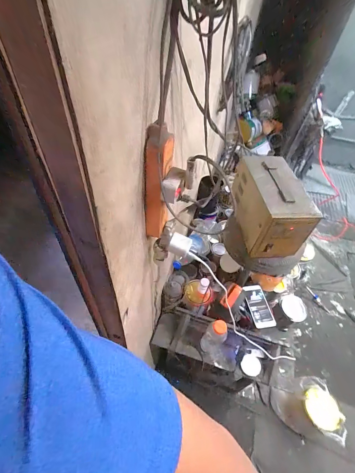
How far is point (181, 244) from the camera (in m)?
0.503
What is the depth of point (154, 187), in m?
0.396
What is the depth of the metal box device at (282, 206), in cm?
67.7
